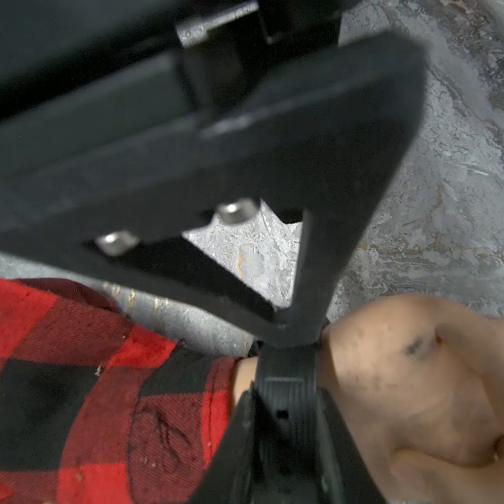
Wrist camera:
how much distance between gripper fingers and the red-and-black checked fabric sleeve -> Right now, the red-and-black checked fabric sleeve is 12.5 cm from the gripper tips.
